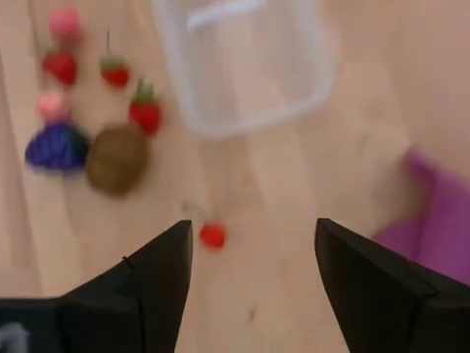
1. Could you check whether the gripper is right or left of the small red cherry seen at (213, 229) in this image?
right
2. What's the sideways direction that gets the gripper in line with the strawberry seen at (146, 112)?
left
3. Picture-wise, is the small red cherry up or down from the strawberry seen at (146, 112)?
down
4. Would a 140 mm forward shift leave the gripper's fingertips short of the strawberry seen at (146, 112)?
Yes
